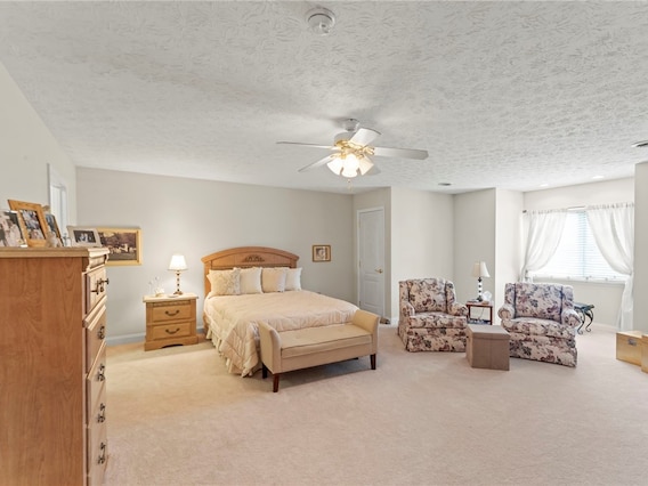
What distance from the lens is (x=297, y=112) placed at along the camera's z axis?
271 centimetres

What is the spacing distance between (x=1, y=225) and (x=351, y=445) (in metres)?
2.55

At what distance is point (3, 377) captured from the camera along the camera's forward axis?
140 cm

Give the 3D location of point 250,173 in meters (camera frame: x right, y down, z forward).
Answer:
(-1.12, -1.06, 5.11)

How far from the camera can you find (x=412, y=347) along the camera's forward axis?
4558 millimetres

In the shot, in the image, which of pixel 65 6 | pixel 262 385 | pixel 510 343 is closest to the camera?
pixel 65 6

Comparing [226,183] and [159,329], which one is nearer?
[159,329]

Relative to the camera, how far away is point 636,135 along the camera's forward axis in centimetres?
313

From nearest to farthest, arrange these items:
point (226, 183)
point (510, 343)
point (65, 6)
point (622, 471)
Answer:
1. point (65, 6)
2. point (622, 471)
3. point (510, 343)
4. point (226, 183)

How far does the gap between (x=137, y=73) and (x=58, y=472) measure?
219 cm

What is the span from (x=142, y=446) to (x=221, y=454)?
636 mm

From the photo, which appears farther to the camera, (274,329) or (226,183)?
(226,183)

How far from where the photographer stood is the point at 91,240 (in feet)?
8.75

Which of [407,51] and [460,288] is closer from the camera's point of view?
[407,51]

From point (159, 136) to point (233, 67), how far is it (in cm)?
174

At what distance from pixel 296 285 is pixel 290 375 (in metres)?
2.21

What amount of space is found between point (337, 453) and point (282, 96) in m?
2.64

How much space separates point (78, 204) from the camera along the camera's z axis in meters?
4.76

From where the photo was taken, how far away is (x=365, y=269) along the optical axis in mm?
6827

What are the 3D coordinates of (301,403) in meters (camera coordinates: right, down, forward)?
(-0.21, 1.53, 3.13)

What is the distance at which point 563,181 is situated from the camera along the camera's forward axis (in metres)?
5.47

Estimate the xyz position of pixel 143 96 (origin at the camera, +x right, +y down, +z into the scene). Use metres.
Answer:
(-1.34, -1.09, 2.50)

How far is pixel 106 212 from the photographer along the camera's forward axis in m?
4.95
